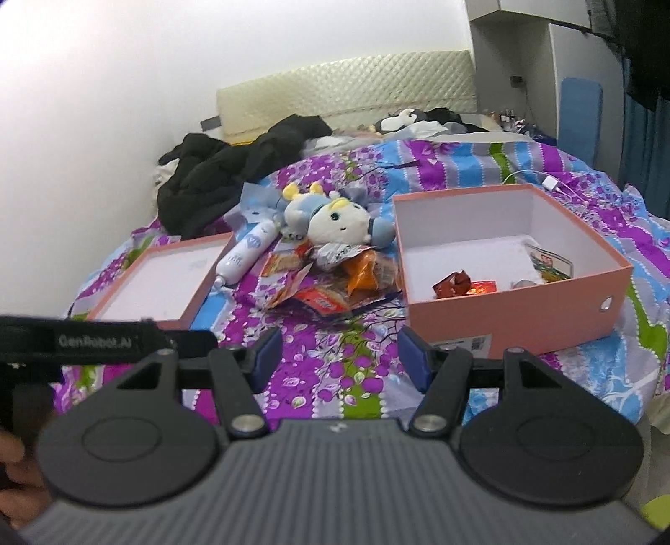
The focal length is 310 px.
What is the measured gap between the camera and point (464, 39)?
169.2cm

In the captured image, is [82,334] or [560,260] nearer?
[82,334]

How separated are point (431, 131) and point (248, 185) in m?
1.00

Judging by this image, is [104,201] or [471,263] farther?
[104,201]

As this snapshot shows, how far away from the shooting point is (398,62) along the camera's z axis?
1771mm

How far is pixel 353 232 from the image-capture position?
1.982 feet

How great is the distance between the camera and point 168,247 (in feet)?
2.69

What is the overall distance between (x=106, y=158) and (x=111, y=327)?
184.6cm

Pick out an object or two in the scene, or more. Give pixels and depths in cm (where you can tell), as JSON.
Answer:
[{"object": "charger cable", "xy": [549, 182]}, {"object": "lid", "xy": [137, 310], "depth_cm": 59.5}, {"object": "red wrapper", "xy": [454, 283], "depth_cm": 47.4}, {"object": "box", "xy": [515, 310], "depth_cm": 29.7}, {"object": "printed packet", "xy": [550, 264], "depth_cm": 35.0}]

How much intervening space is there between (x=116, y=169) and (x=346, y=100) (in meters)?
1.55

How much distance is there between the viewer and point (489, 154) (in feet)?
2.80

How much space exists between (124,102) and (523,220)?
85.90 inches

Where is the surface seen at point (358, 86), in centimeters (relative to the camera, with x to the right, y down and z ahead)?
(12.3, -116.8, 187.2)

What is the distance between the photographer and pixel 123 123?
1.46 metres

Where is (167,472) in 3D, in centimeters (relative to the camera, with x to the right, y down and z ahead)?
(-2.9, 3.6, 3.7)

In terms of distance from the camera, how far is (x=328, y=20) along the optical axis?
1692mm

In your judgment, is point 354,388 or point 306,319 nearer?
point 354,388

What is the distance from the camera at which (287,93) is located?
1.90 meters
